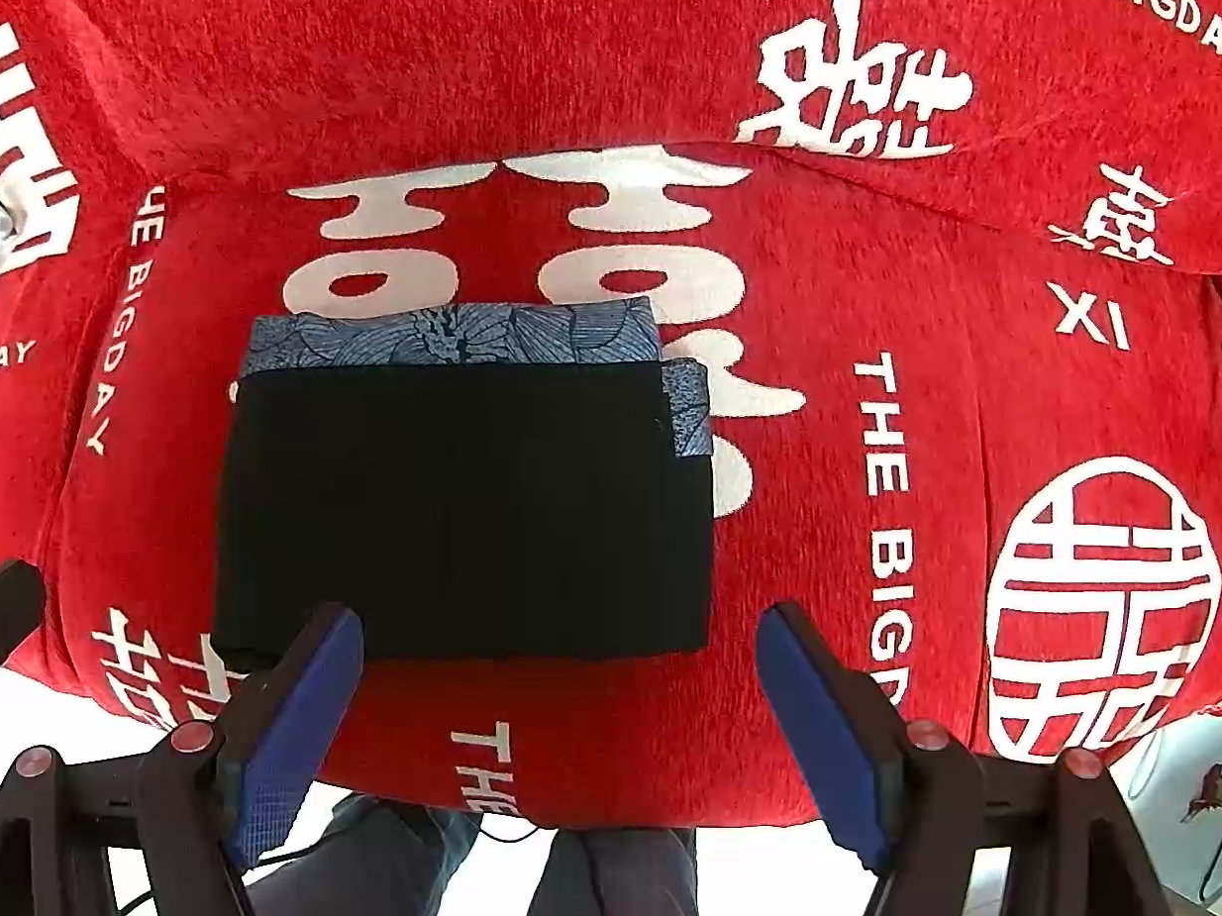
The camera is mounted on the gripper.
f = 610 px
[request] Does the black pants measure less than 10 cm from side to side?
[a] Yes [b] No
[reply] b
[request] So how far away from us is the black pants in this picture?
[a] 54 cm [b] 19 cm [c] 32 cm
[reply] c
